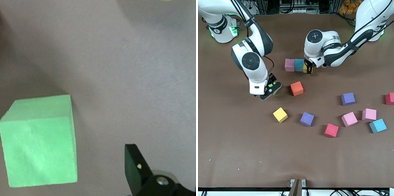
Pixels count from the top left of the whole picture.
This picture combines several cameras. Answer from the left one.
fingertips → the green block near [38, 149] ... 3 centimeters
